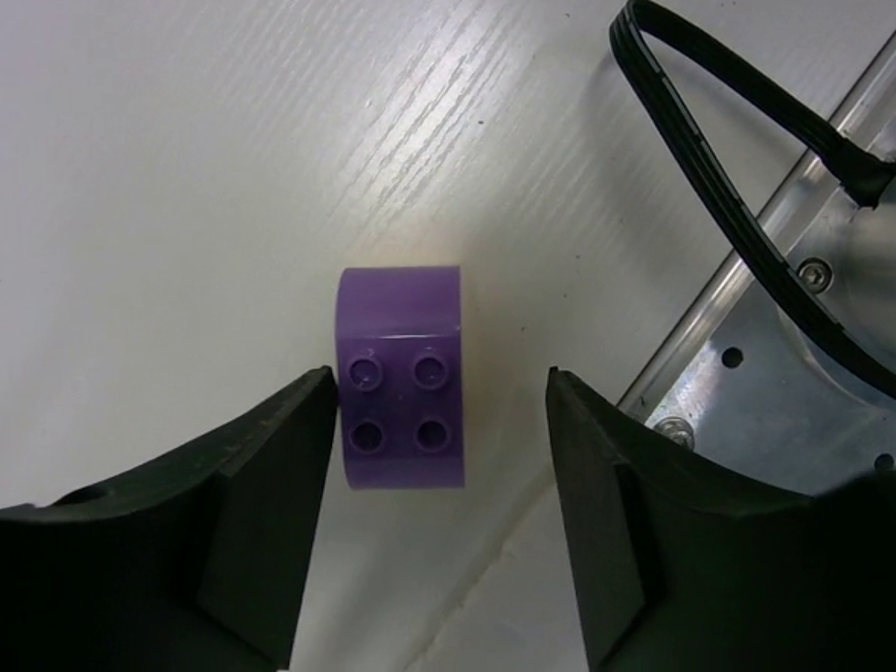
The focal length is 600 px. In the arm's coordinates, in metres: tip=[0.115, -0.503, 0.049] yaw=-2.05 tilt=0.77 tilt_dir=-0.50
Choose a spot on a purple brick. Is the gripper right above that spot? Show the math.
Purple brick: pixel (396, 314)
Going straight down, the gripper lands at: (438, 381)
Offset right in the image ≈ -0.010 m
Offset up in the image ≈ 0.016 m
Image right, in the arm's axes = (cos(yaw), sin(yaw)) = (cos(-2.05), sin(-2.05)) = (-0.461, -0.887)
Image up, in the arm's axes = (-sin(yaw), cos(yaw)) = (0.887, -0.461)
Move = offset right × image right + offset up × image up = -0.010 × (-0.461, -0.887) + 0.016 × (0.887, -0.461) = (0.019, 0.001) m
Target = tip + move = (0.115, -0.503) + (0.019, 0.001) = (0.134, -0.502) m
Length of the move = √(0.019² + 0.001²) = 0.019 m
Lined up (within 0.02 m)? 0.019 < 0.02, so yes
